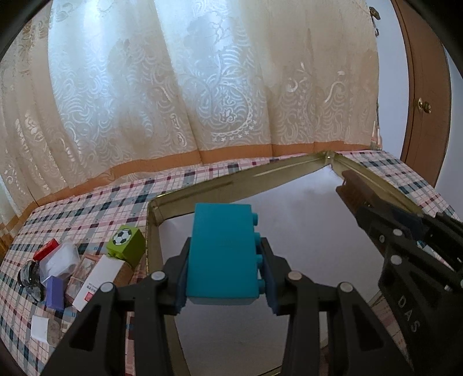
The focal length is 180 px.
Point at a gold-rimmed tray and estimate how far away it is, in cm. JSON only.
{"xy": [202, 191], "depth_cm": 21.4}
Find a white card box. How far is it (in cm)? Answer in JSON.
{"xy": [95, 283], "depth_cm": 12.8}
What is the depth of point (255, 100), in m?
0.28
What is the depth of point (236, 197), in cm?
23.8
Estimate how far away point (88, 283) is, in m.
0.13
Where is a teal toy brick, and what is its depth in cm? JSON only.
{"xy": [223, 252], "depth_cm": 9.5}
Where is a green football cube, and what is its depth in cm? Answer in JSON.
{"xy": [126, 241], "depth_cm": 16.9}
